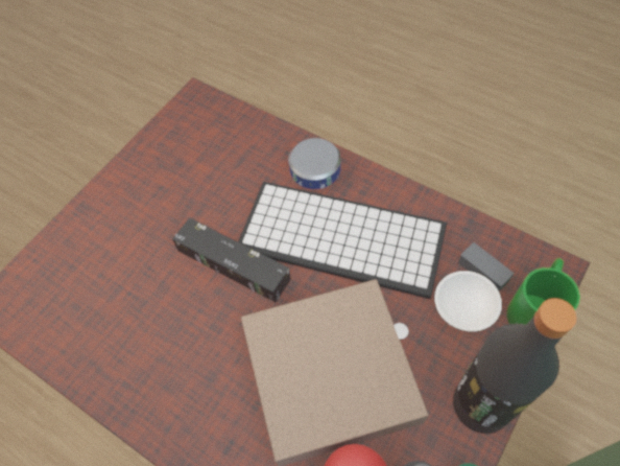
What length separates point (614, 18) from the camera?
7.965 ft

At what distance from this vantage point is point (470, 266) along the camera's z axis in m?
0.838

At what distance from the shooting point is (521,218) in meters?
1.949

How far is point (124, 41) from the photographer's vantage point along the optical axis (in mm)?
2496

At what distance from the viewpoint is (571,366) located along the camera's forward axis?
1.686 m

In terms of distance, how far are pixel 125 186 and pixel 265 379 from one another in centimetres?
43.0

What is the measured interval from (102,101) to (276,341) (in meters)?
1.874

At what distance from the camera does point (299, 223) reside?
2.915 feet

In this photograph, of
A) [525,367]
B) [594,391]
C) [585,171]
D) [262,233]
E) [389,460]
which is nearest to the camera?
[525,367]

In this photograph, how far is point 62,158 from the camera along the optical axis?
2175 millimetres

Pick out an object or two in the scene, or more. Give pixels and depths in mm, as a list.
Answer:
- bowl (468, 301): 821 mm
- keyboard (346, 238): 872 mm
- box (233, 259): 833 mm
- block (485, 265): 825 mm

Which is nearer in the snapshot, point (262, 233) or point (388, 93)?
point (262, 233)

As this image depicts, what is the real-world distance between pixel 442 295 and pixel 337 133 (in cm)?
144.2

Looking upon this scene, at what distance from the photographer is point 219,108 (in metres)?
1.039

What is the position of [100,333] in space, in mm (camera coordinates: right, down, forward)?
(-304, 146, 824)

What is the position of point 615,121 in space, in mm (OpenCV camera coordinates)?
(1133, -412, 2145)

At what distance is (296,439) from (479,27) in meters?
2.195

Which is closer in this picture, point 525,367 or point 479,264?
point 525,367
